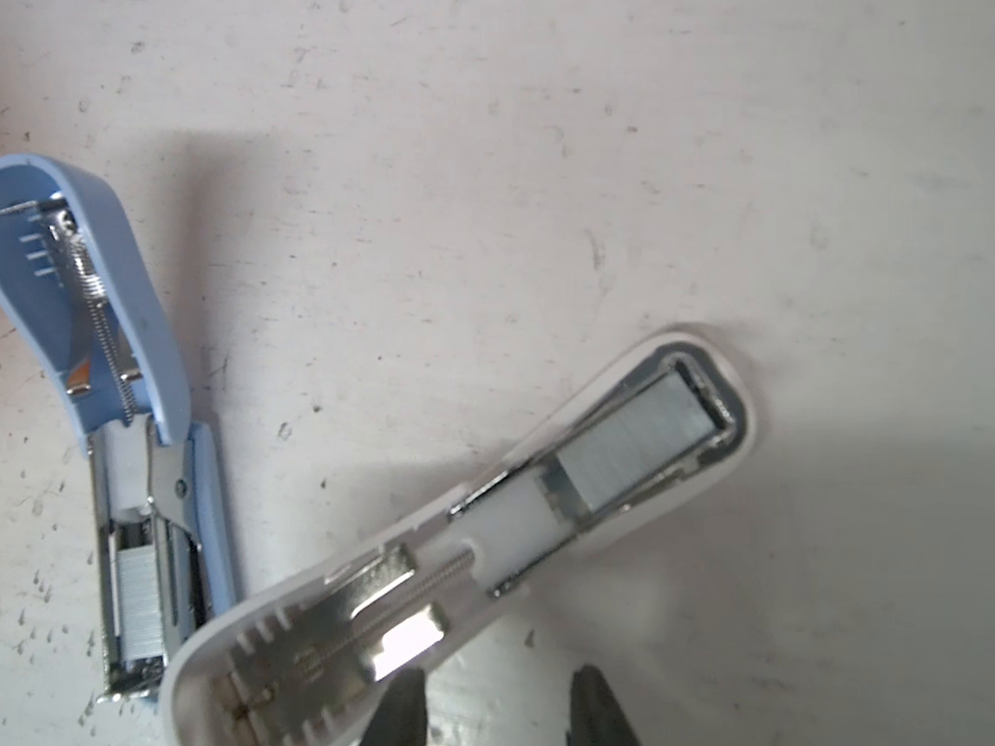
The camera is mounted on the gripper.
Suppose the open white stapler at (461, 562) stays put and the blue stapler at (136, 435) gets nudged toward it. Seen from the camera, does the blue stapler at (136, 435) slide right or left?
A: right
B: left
A
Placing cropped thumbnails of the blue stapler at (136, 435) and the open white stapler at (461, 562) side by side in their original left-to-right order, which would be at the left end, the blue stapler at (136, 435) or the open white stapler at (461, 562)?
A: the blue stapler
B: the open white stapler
A
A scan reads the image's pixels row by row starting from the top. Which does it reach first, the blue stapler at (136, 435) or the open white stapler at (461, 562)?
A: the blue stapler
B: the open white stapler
A
